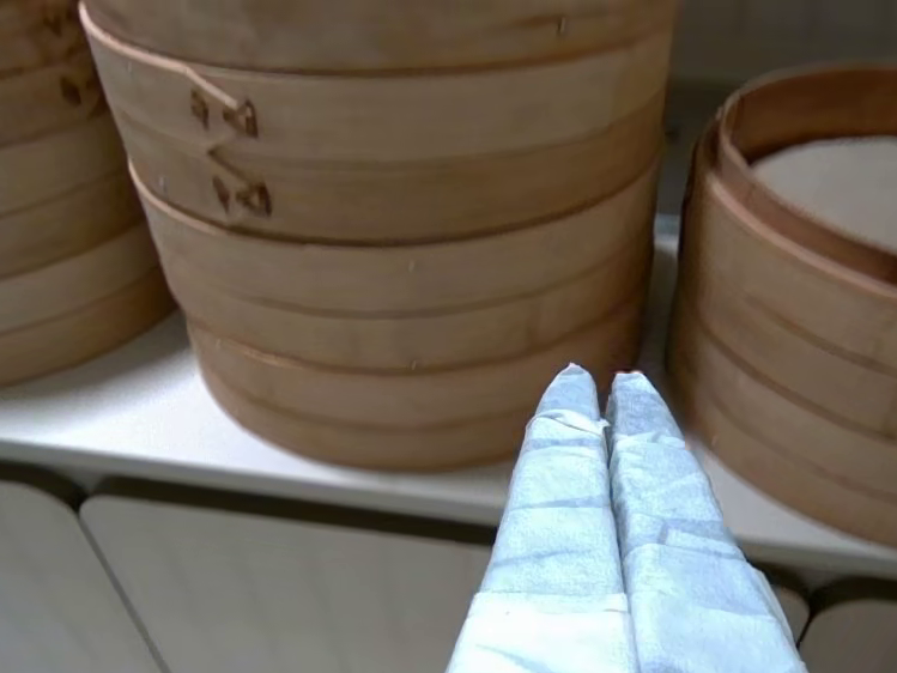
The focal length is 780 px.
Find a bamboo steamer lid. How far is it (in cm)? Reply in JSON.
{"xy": [278, 30], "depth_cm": 27.9}
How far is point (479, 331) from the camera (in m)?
0.36
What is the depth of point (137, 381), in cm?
46.1
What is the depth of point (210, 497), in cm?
44.2
